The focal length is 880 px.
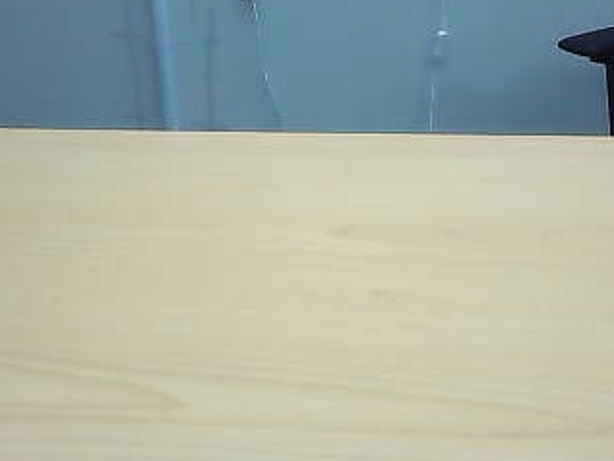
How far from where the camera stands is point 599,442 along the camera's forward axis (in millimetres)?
372

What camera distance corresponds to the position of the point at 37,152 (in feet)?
2.373

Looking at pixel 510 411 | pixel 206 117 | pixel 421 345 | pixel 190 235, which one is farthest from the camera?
pixel 206 117

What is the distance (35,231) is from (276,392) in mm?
246

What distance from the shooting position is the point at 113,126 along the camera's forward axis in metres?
2.028

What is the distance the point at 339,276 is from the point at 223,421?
0.139 meters

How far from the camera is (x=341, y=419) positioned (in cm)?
39.4

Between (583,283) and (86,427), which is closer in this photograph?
(86,427)

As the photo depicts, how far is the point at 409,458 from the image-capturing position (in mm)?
369

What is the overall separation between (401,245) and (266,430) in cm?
18.7

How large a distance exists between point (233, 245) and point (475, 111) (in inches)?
54.49

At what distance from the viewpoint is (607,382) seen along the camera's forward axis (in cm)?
40.8

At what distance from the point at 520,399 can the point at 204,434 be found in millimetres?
141

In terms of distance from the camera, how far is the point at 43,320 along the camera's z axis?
0.482 m

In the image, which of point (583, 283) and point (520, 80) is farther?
point (520, 80)

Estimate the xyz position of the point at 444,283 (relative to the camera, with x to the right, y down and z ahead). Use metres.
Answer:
(0.078, 0.030, 0.497)

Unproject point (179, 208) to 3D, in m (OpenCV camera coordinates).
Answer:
(-0.088, -0.015, 0.608)

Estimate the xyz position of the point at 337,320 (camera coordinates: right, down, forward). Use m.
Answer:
(0.016, 0.048, 0.468)

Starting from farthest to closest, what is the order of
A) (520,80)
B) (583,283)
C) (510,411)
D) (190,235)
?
(520,80) > (190,235) > (583,283) > (510,411)

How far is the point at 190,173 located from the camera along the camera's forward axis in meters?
0.664

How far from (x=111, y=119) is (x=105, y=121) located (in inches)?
0.63

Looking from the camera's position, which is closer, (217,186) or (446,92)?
(217,186)

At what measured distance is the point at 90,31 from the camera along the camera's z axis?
6.347 feet
